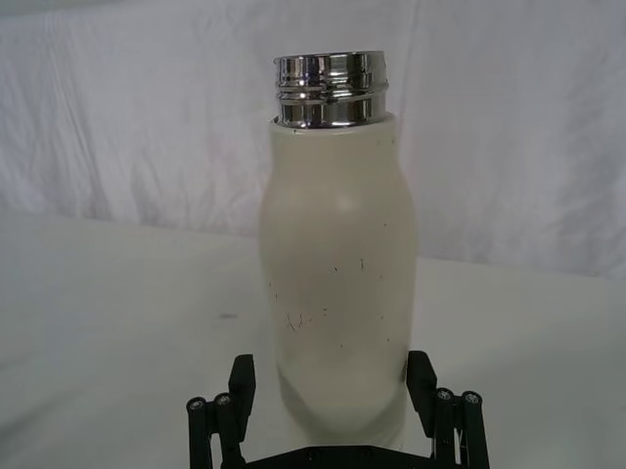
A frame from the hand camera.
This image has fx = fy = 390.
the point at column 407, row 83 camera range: 0.432 meters
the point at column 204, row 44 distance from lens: 0.495 meters
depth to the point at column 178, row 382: 0.313 meters
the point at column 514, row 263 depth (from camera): 0.487 meters
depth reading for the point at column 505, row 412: 0.267 meters
